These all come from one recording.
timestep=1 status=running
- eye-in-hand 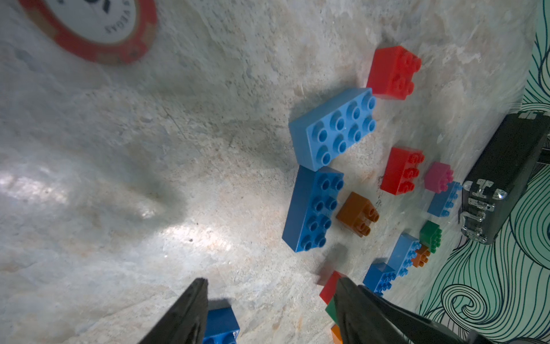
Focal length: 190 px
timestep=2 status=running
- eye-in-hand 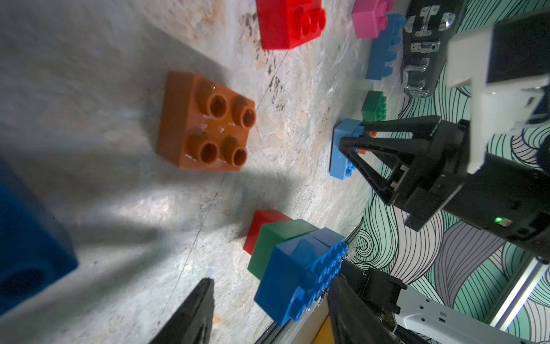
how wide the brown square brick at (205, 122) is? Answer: around 0.037 metres
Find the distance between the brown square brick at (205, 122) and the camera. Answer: around 0.074 metres
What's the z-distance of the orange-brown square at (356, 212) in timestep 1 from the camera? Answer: around 0.192 metres
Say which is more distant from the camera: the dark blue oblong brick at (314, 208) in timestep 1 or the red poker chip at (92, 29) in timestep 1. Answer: the dark blue oblong brick
